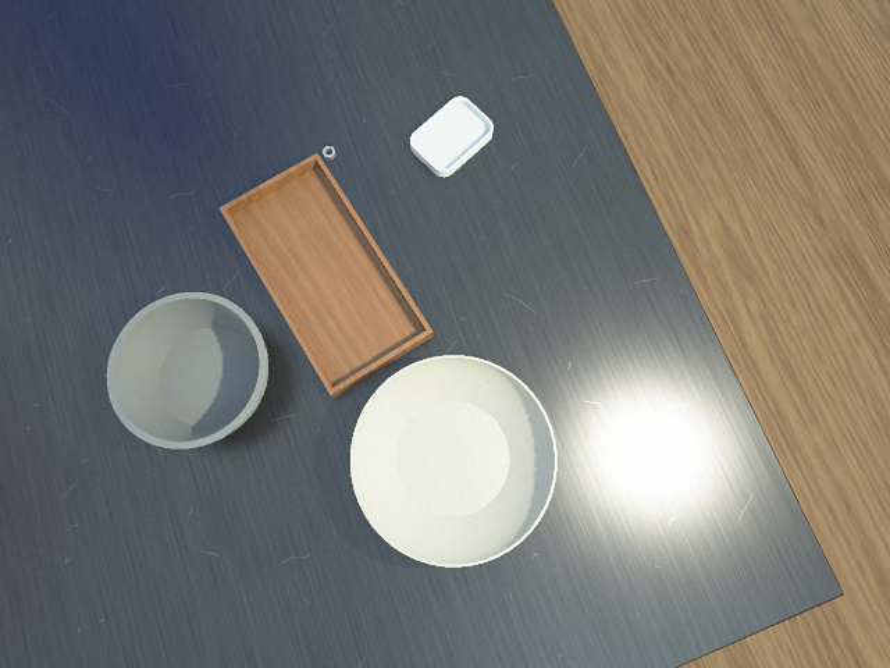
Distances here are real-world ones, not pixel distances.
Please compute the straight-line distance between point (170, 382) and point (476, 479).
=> About 250 millimeters.
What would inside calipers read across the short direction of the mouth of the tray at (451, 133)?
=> About 43 millimeters.
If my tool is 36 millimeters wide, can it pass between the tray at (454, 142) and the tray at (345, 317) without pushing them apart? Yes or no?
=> Yes.
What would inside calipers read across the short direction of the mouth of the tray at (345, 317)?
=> About 84 millimeters.
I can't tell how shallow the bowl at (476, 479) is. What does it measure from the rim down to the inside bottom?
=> About 34 millimeters.
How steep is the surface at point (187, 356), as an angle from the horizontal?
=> About 0°.
